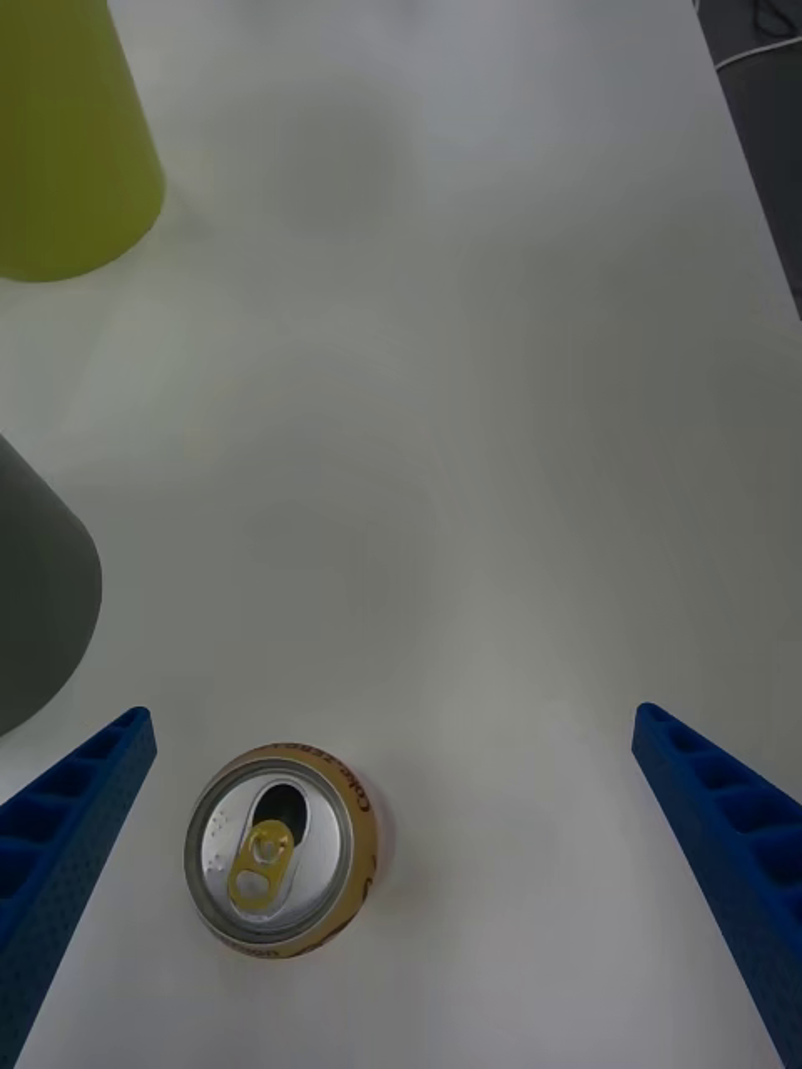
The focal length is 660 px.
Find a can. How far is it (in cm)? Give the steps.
Pixel: (276, 847)
Edge pixels: (184, 851), (378, 851)
Span in the image = 378 - 184 = 194 px
Physical span ≈ 6.1 cm
Distance from the camera = focal length × physical span / span in the image = 660 × 6.1 / 194 = 20.8 cm
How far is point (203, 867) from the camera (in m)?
0.202
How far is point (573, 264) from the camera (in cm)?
45.6
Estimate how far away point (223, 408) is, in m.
0.422
